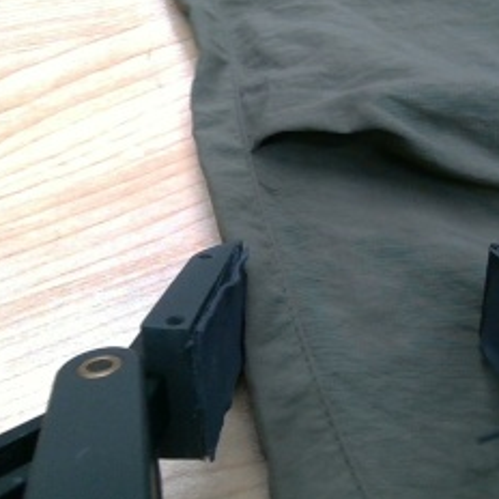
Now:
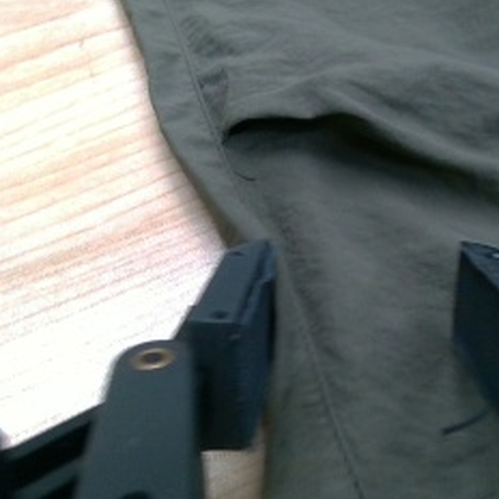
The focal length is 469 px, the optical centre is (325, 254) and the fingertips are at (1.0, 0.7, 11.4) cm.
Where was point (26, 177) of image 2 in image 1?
[97, 187]
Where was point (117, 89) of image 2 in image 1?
[183, 99]
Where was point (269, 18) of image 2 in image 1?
[316, 28]
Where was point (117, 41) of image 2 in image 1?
[183, 53]
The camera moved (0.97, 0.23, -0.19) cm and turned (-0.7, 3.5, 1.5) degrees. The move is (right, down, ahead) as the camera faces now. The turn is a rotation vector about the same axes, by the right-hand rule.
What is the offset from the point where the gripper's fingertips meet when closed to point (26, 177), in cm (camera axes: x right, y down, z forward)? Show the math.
In image 1: (97, 187)
Lens distortion: small
With the camera's turn undone = (97, 187) rotated by (0.7, -3.5, -1.5) degrees = (58, 185)
Disparity in x = 58 - 26 = 32 px
Pixels from centre = 58 - 325 = -267 px
Depth = (focal length * move right - pixels from centre * move ahead) / disparity = (469 * 0.97 - (-267) * (-0.19)) / 32 = (454.93 - 50.73) / 32 = 404.2 / 32 = 12.6 cm
Right of the camera = (x - centre x) * depth / focal length = (26 - 325) * 12.6 / 469 = -8.0 cm
Down from the camera = (y - centre y) * depth / focal length = (177 - 254) * 12.6 / 469 = -2.1 cm
Offset = (right, down, depth) - fingertips = (-8.0, -2.1, 12.6) - (1.0, 0.7, 11.4) = (-9.0, -2.8, 1.2) cm
If I closed now, would that point be between the fingertips? no
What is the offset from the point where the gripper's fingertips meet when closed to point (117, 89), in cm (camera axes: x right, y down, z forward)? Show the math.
In image 1: (183, 99)
Lens distortion: small
With the camera's turn undone = (183, 99) rotated by (0.7, -3.5, -1.5) degrees = (146, 94)
Disparity in x = 146 - 117 = 29 px
Pixels from centre = 146 - 325 = -179 px
Depth = (focal length * move right - pixels from centre * move ahead) / disparity = (469 * 0.97 - (-179) * (-0.19)) / 29 = (454.93 - 34.01) / 29 = 420.92 / 29 = 14.5 cm
Right of the camera = (x - centre x) * depth / focal length = (117 - 325) * 14.5 / 469 = -6.4 cm
Down from the camera = (y - centre y) * depth / focal length = (89 - 254) * 14.5 / 469 = -5.1 cm
Offset = (right, down, depth) - fingertips = (-6.4, -5.1, 14.5) - (1.0, 0.7, 11.4) = (-7.4, -5.8, 3.1) cm
If I closed now, would that point be between the fingertips? no
